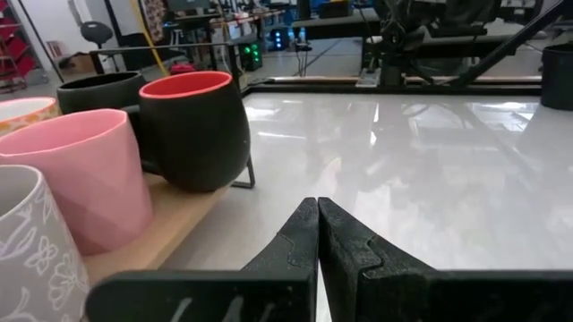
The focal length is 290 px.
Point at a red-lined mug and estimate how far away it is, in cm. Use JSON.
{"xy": [192, 130], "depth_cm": 25.2}
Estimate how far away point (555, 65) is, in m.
0.476
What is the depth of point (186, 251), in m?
0.290
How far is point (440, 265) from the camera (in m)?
0.246
